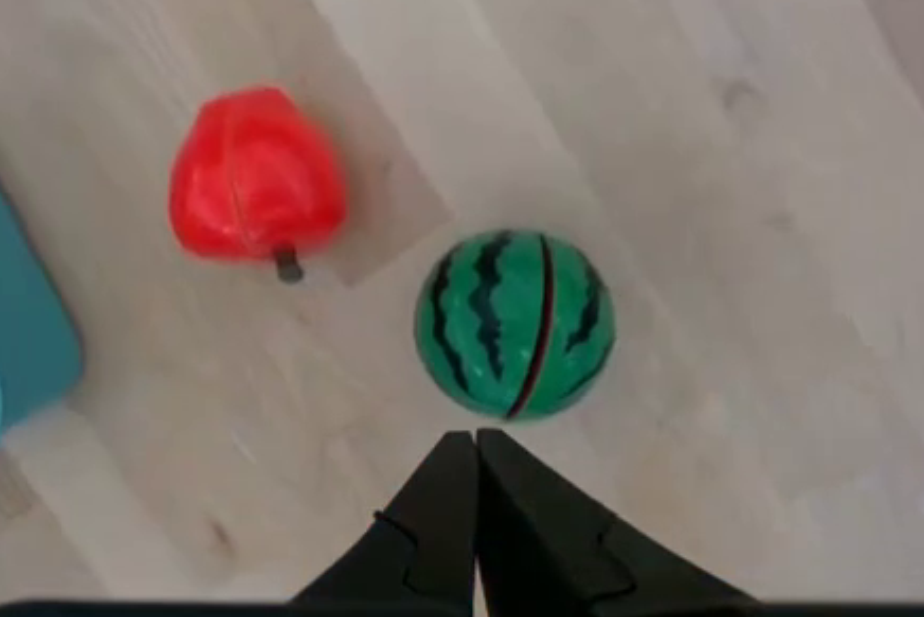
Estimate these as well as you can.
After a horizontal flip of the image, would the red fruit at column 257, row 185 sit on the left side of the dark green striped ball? no
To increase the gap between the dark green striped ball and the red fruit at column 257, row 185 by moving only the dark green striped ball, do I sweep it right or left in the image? right
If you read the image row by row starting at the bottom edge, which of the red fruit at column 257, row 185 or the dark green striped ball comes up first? the dark green striped ball
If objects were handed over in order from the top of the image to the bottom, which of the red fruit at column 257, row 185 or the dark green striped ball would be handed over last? the dark green striped ball
